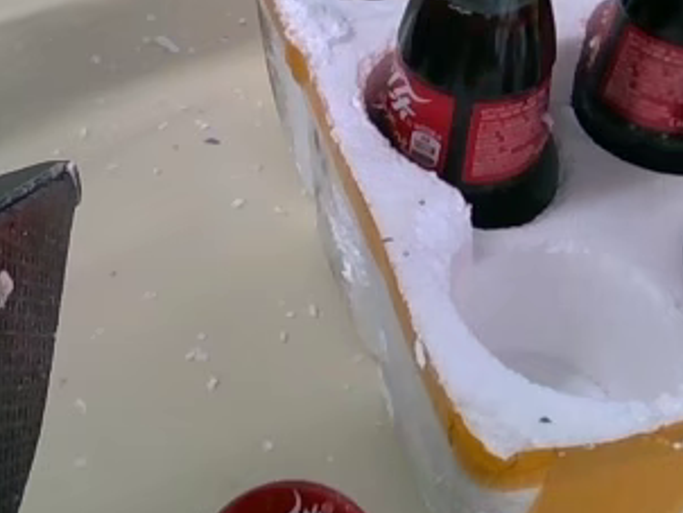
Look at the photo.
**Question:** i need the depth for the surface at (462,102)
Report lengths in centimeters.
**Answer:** 26.3 centimeters

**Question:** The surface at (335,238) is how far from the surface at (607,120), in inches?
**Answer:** 4.0 inches

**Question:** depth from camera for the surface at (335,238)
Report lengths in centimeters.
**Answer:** 32.5 centimeters

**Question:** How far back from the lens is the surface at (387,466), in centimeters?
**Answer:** 31.2 centimeters

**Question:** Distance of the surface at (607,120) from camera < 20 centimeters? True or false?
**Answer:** false

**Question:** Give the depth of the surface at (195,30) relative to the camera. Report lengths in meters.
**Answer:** 0.452 meters

